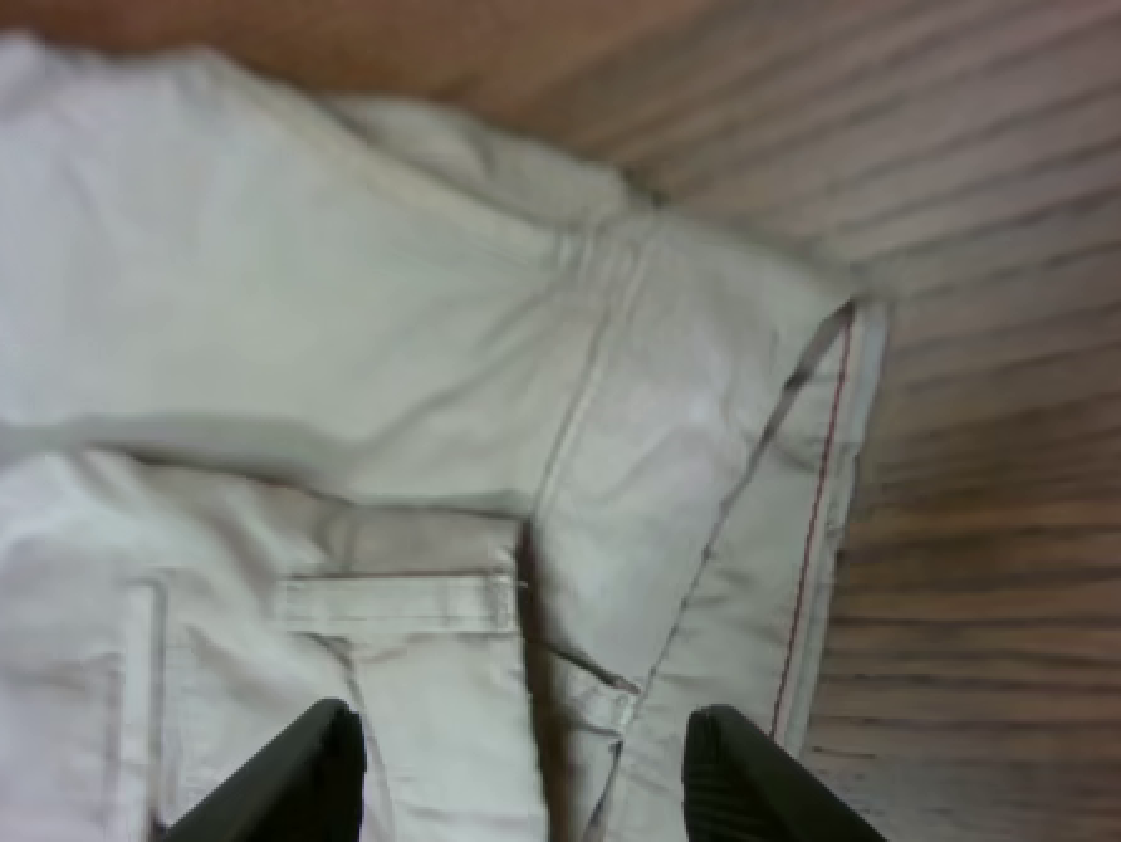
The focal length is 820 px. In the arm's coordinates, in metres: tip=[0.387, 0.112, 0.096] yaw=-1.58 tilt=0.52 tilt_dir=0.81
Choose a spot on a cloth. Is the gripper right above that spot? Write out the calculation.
Cloth: at (28, 644)
Spot straight below the gripper: (694, 566)
Error right in the image ≈ -0.176 m
Error up in the image ≈ -0.032 m
Image right, in the arm's axes = (cos(yaw), sin(yaw)) = (cos(-1.58), sin(-1.58)) = (-0.009, -1.000)
Image up, in the arm's axes = (-sin(yaw), cos(yaw)) = (1.000, -0.009)
Move = error right · image right + error up · image up = -0.176 · (-0.009, -1.000) + (-0.032) · (1.000, -0.009) = (-0.030, 0.176) m
Goal = tip + move = (0.387, 0.112) + (-0.030, 0.176) = (0.357, 0.288) m
Distance to move = √((-0.030)² + 0.176²) = 0.179 m
Lined up (within 0.02 m)? 0.179 ≥ 0.02, so no
